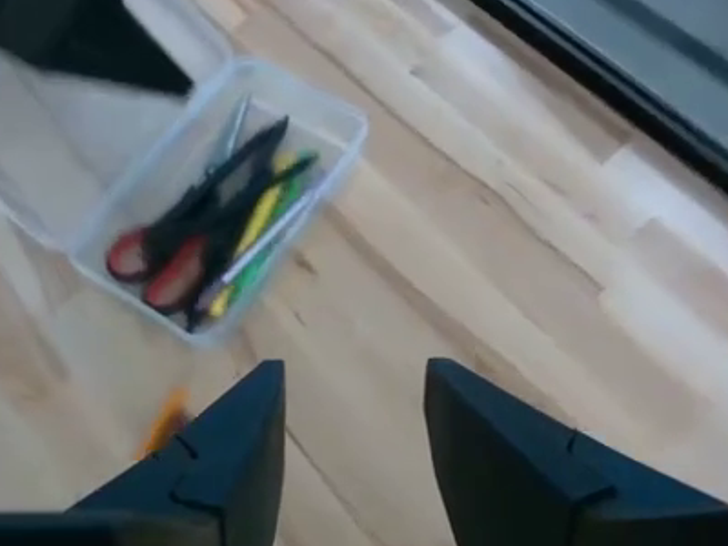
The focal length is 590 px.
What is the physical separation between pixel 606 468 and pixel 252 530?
0.042 metres

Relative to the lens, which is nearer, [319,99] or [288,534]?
[288,534]

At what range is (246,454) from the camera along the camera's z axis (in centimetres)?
6.7

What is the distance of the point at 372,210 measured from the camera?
0.449 meters

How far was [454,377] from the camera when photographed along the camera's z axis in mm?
97

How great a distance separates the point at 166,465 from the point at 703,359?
0.429 meters

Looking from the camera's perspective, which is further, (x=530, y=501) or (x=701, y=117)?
(x=701, y=117)

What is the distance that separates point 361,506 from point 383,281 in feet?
0.501

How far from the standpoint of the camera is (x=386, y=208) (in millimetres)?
449

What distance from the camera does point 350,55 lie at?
1.673 ft

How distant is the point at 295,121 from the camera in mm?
479

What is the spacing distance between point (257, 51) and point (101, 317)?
262mm

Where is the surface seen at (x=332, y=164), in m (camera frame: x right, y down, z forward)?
(-0.026, -0.084, 0.463)

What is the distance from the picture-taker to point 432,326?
1.351 feet

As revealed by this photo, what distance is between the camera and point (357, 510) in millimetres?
359

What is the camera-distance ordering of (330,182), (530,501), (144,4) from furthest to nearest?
(144,4), (330,182), (530,501)

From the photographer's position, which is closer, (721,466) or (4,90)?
(721,466)

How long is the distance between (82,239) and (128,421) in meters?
0.145

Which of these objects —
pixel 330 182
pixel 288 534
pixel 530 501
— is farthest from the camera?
pixel 330 182

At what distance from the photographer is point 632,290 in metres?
0.432

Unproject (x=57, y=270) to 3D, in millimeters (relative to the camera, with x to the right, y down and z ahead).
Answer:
(-224, -2, 414)

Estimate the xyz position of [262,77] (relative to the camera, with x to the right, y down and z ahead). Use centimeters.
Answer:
(-8.6, -16.4, 49.6)

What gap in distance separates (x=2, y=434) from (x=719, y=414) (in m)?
0.466
